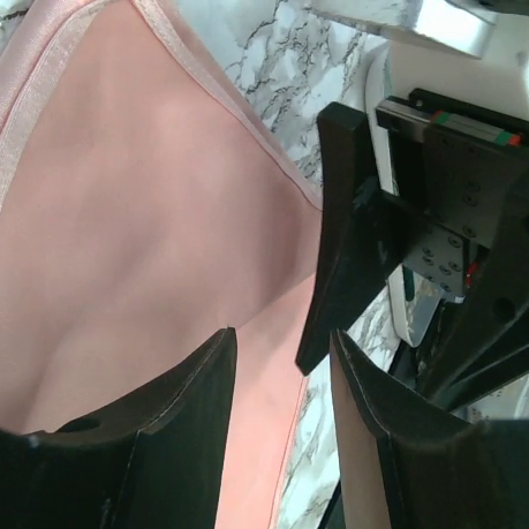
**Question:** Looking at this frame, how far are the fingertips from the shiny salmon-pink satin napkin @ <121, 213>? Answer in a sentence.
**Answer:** The straight-line distance between the gripper tips and the shiny salmon-pink satin napkin @ <121, 213> is 8.4 centimeters.

